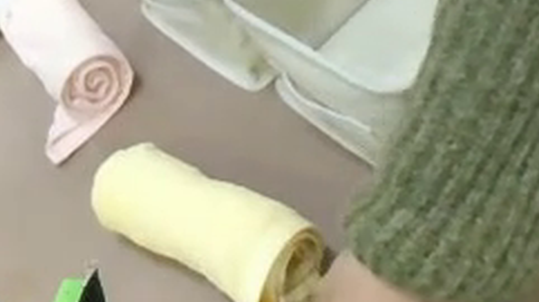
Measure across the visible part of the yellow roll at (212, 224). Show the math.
Actual size: about 7.5 cm
Endpoints: (186, 265), (237, 185)
Size in the image = sqrt((237 - 186)^2 + (265 - 185)^2) = 95 px
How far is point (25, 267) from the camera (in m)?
0.741
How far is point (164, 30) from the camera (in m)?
0.869
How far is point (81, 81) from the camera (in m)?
0.798
